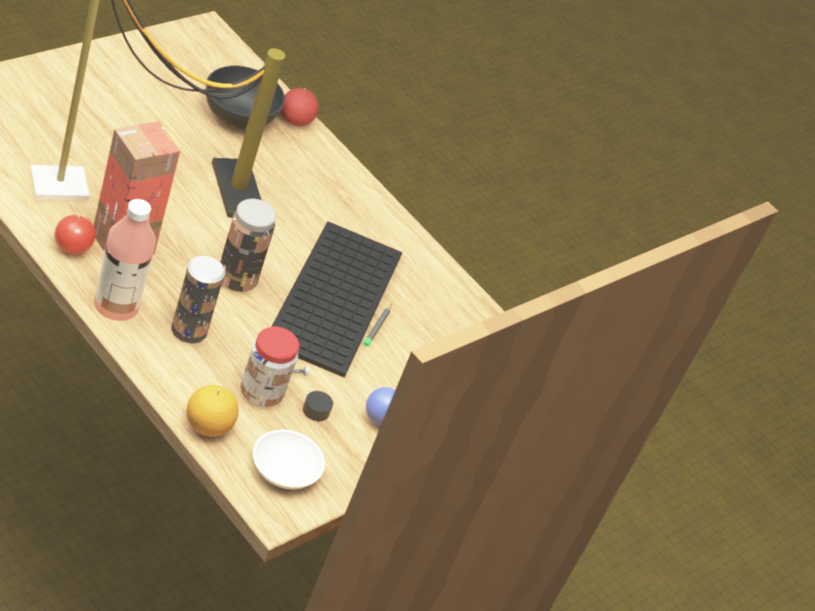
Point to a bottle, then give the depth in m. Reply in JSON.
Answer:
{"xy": [126, 264], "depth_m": 2.450}

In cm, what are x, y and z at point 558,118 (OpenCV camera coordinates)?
(40.5, -50.3, 472.3)

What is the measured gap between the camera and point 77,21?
174.60 inches

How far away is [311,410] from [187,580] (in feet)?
3.16

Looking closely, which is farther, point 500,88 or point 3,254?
point 500,88

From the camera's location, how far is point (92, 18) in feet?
8.10

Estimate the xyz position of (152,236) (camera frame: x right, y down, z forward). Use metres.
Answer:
(-0.356, -0.097, 2.454)

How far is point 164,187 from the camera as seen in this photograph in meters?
2.54

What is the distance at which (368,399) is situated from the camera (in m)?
2.51

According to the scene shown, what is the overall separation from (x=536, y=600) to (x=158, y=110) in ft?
3.31

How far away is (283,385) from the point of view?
2466 mm

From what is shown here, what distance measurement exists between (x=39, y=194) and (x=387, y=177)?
177.4 cm

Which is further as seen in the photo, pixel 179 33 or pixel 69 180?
pixel 179 33

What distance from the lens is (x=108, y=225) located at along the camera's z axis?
2.58 meters

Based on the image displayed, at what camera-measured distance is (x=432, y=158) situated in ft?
14.59

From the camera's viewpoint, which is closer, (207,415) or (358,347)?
(207,415)

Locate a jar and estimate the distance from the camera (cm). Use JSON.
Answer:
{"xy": [247, 244], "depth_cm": 256.5}

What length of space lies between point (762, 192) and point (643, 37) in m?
0.67

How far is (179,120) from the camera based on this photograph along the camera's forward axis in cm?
288.3
